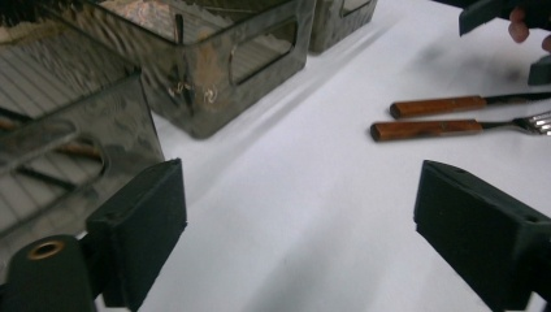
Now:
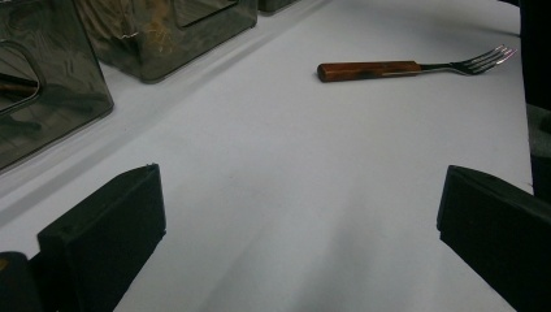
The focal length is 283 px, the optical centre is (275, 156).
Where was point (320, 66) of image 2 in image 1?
[374, 126]
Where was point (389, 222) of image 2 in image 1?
out of view
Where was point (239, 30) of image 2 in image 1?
[288, 75]
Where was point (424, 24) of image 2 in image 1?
[481, 66]
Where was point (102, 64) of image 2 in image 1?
[154, 116]
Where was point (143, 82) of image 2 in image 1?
[194, 138]
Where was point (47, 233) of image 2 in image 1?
on the gripper
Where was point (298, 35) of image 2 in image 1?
[347, 80]
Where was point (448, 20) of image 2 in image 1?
[508, 60]
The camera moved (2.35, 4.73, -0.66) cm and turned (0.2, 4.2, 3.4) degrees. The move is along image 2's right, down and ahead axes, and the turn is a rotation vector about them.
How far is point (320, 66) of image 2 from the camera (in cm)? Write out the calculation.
Same point in image 1: (374, 126)
Lens distortion: small
Without the rotation = (374, 126) rotated by (-0.2, -4.2, -3.4) degrees = (349, 123)
Shift in y = 123 - 66 = 57 px
Pixels from centre = 123 - 156 = -33 px
Depth = (focal length * move down - pixels from centre * move ahead) / shift = (283 * 4.73 - (-33) * (-0.66)) / 57 = (1338.59 - 21.78) / 57 = 1316.81 / 57 = 23.1 cm
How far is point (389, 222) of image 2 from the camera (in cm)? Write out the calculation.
Same point in image 1: out of view, so can't triangulate
Estimated depth: about 15.4 cm
